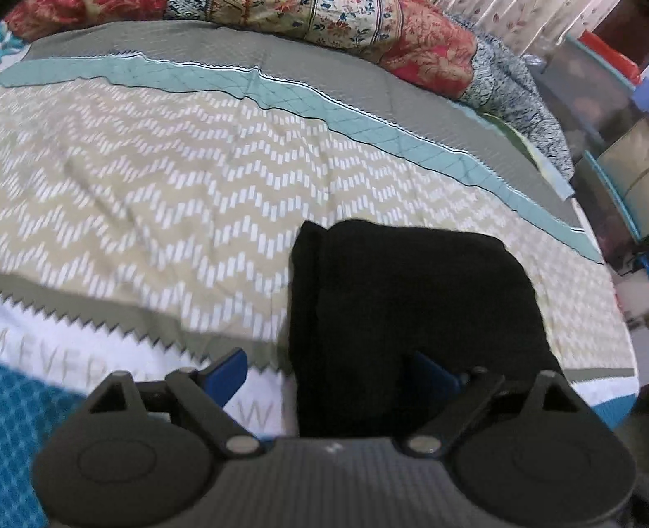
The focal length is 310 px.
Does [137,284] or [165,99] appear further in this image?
[165,99]

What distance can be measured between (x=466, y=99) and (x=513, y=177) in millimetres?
238

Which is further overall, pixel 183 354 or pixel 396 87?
pixel 396 87

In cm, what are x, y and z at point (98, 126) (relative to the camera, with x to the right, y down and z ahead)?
(-21.4, -13.4, 21.2)

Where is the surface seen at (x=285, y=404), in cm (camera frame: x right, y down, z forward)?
(-2.4, 8.3, 17.0)

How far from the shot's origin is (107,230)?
0.172 meters

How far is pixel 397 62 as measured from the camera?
52.1 cm

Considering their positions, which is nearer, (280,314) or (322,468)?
(322,468)

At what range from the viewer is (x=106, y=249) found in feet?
0.543

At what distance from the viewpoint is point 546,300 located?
1.122 ft

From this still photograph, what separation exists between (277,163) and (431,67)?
19.29 inches

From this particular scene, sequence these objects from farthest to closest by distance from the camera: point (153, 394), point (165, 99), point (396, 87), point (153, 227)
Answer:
point (396, 87), point (165, 99), point (153, 227), point (153, 394)

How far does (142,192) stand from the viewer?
19.4 cm

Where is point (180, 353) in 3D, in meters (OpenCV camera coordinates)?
(-0.083, 0.050, 0.158)

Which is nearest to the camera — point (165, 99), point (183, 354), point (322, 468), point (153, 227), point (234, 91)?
point (322, 468)

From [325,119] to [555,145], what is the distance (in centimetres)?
76.6

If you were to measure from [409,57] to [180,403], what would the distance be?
671mm

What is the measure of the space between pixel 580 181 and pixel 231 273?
1.128m

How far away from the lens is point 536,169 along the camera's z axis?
0.638 meters

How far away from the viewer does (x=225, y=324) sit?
0.593 feet

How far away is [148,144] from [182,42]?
27.4cm

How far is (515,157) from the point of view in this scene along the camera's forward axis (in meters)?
0.602

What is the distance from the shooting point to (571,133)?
2.579 feet
